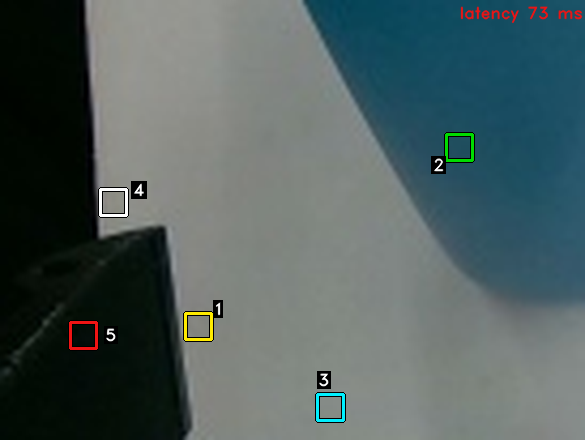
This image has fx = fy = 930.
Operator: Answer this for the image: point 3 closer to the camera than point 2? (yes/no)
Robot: no
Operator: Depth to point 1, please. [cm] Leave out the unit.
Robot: 20.2
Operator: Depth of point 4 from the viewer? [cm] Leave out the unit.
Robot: 21.9
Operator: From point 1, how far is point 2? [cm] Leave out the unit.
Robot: 10.4
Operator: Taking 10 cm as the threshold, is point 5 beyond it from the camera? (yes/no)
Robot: no
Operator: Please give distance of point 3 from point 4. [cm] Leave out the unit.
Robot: 7.0
